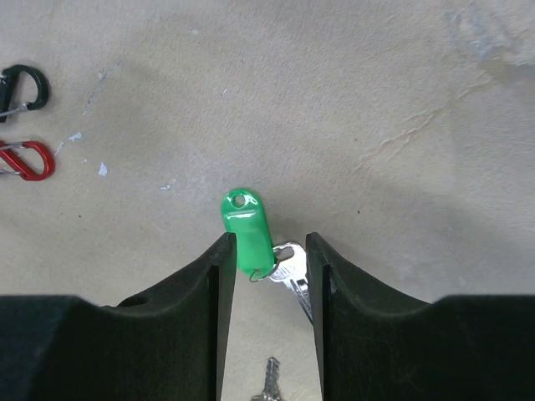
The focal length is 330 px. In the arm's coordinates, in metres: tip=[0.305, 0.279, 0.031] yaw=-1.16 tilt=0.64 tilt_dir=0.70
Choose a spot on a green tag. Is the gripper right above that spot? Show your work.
Green tag: at (242, 210)
Going straight down, the gripper lands at: (278, 226)
Error right in the picture ≈ -0.018 m
Error up in the picture ≈ 0.009 m
Picture right, in the arm's axes = (cos(yaw), sin(yaw)) = (cos(-1.16), sin(-1.16)) = (0.399, -0.917)
Picture up, in the arm's axes = (-sin(yaw), cos(yaw)) = (0.917, 0.399)
Move = error right × picture right + error up × picture up = -0.018 × (0.399, -0.917) + 0.009 × (0.917, 0.399) = (0.001, 0.020) m
Target = tip + move = (0.305, 0.279) + (0.001, 0.020) = (0.306, 0.299) m
Distance to move = √(0.001² + 0.020²) = 0.02002 m
Lined up (within 0.02 m)? 0.02002 ≥ 0.02, so no
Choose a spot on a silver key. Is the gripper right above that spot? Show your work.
Silver key: at (290, 271)
Going straight down, the gripper lands at: (278, 226)
Error right in the picture ≈ 0.006 m
Error up in the picture ≈ -0.026 m
Picture right, in the arm's axes = (cos(yaw), sin(yaw)) = (cos(-1.16), sin(-1.16)) = (0.399, -0.917)
Picture up, in the arm's axes = (-sin(yaw), cos(yaw)) = (0.917, 0.399)
Move = error right × picture right + error up × picture up = 0.006 × (0.399, -0.917) + (-0.026) × (0.917, 0.399) = (-0.021, -0.016) m
Target = tip + move = (0.305, 0.279) + (-0.021, -0.016) = (0.284, 0.263) m
Distance to move = √((-0.021)² + (-0.016)²) = 0.026 m
Lined up (within 0.02 m)? 0.026 ≥ 0.02, so no
